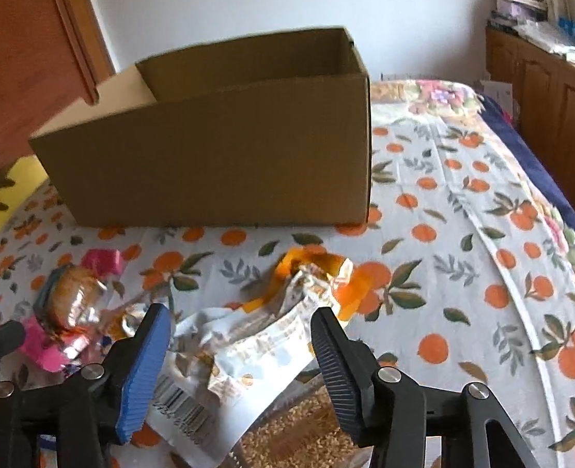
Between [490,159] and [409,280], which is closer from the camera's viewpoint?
[409,280]

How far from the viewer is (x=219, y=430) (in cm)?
11.8

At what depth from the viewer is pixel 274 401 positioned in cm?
14.7

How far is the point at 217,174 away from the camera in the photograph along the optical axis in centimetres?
23.1

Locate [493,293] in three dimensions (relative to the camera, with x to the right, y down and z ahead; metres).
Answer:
(0.148, 0.042, 0.189)

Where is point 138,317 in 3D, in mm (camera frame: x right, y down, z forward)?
(-96, 56, 187)

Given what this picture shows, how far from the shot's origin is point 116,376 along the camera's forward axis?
0.234ft

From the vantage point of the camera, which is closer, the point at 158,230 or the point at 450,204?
the point at 450,204

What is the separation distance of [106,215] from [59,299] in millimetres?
119

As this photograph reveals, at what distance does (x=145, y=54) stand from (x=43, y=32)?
1.23 meters

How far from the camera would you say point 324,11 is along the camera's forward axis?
1545mm

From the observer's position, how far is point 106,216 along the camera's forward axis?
283 mm

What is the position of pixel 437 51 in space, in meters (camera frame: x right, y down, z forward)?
(1.003, -1.126, 1.620)

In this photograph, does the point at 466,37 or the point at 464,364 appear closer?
the point at 464,364

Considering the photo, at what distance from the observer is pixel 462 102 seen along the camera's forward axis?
992mm

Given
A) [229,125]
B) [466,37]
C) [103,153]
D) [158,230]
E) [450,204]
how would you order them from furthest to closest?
[466,37]
[158,230]
[450,204]
[103,153]
[229,125]

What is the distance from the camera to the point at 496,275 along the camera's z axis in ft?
0.65

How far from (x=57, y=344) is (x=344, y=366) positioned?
188 mm

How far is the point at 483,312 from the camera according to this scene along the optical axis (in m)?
0.18

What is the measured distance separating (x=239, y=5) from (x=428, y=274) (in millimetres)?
1965

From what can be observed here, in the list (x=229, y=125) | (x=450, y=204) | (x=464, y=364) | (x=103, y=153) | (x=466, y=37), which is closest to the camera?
(x=464, y=364)

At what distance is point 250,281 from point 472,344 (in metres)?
0.16

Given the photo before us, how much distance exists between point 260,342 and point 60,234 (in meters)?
0.29
